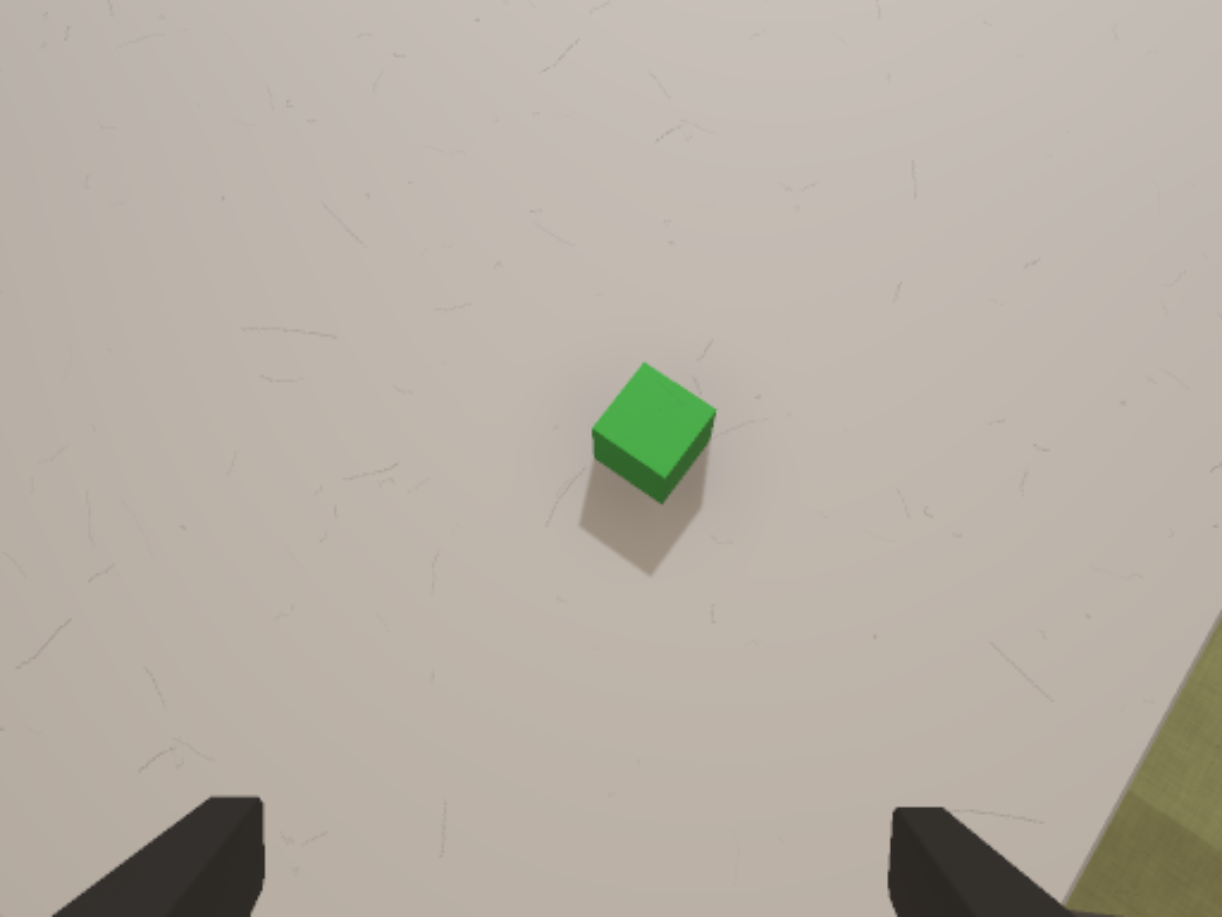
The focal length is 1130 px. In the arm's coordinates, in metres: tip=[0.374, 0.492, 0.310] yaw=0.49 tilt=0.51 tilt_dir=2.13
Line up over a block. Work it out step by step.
Block: at (652, 433)
Going straight down, the gripper lands at: (607, 851)
Offset right in the image ≈ 0.013 m
Offset up in the image ≈ 0.133 m
Image right, in the arm's axes = (cos(yaw), sin(yaw)) = (cos(0.49), sin(0.49)) = (0.882, 0.471)
Image up, in the arm's axes = (-sin(yaw), cos(yaw)) = (-0.471, 0.882)
Move = offset right × image right + offset up × image up = 0.013 × (0.882, 0.471) + 0.133 × (-0.471, 0.882) = (-0.051, 0.123) m
New position = tip + move = (0.374, 0.492) + (-0.051, 0.123) = (0.323, 0.615) m
Distance to move = √((-0.051)² + 0.123²) = 0.133 m
Already lined up (within 0.02 m)? 0.133 ≥ 0.02, so no
